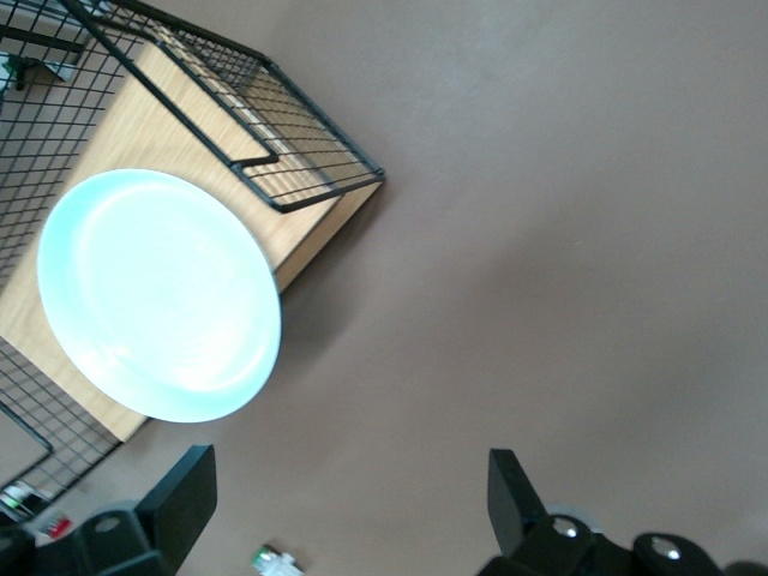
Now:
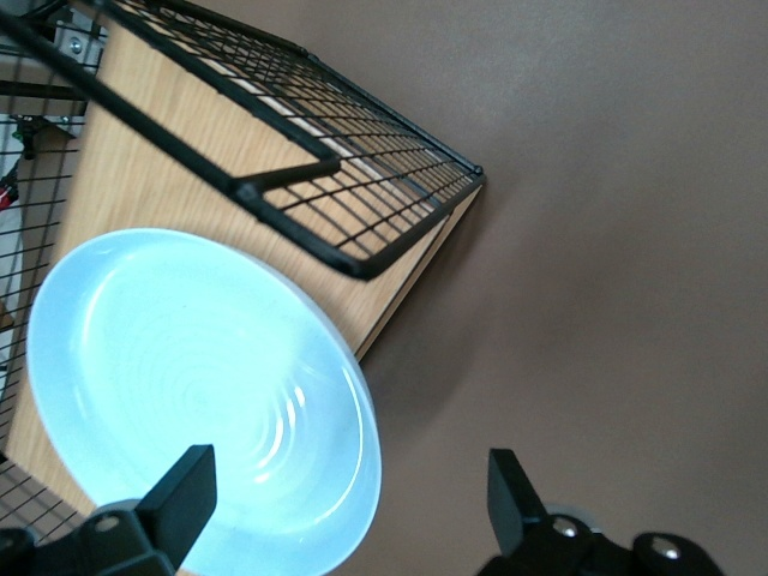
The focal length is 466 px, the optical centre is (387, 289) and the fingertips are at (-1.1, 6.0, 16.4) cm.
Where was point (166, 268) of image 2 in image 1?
[156, 198]
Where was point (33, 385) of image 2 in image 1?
[38, 271]
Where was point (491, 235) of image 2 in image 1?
[382, 220]
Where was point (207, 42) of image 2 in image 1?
[200, 50]
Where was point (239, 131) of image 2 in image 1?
[221, 122]
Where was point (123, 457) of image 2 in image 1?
[94, 327]
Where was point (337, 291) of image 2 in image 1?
[267, 230]
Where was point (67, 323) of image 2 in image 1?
[73, 226]
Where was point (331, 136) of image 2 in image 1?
[279, 138]
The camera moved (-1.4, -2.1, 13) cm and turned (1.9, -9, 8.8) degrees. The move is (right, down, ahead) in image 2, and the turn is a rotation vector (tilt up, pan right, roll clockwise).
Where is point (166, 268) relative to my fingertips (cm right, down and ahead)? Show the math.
Match in image 1: (156, 198)
Lens distortion: small
Without the rotation = (156, 198) rotated by (-1.9, 9, -8.8) degrees = (233, 248)
Parallax in x = 233 - 166 = 67 px
Pixels from centre = 233 - 387 = -154 px
Depth = (focal length * move right - pixels from centre * move ahead) / parallax = (466 * (-1.4) - (-154) * 13) / 67 = (-652.4 - (-2002)) / 67 = 1349.6 / 67 = 20.1 cm
Right of the camera = (x - centre x) * depth / focal length = (166 - 387) * 20.1 / 466 = -9.5 cm
Down from the camera = (y - centre y) * depth / focal length = (268 - 289) * 20.1 / 466 = -0.9 cm
Offset = (right, down, depth) - fingertips = (-9.5, -0.9, 20.1) - (-1.1, 6.0, 16.4) = (-8.4, -6.9, 3.7) cm
Would the fingertips close on that exact spot? no
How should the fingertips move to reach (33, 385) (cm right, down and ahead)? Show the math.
Match in image 1: (38, 271)
Lens distortion: small
Without the rotation = (38, 271) rotated by (-1.9, 9, -8.8) degrees = (143, 331)
Parallax in x = 143 - 33 = 110 px
Pixels from centre = 143 - 387 = -244 px
Depth = (focal length * move right - pixels from centre * move ahead) / parallax = (466 * (-1.4) - (-244) * 13) / 110 = (-652.4 - (-3172)) / 110 = 2519.6 / 110 = 22.9 cm
Right of the camera ~ -17.6 cm
Down from the camera ~ 4.8 cm
Offset = (right, down, depth) - fingertips = (-17.6, 4.8, 22.9) - (-1.1, 6.0, 16.4) = (-16.5, -1.2, 6.5) cm
Would the fingertips close on that exact spot? no
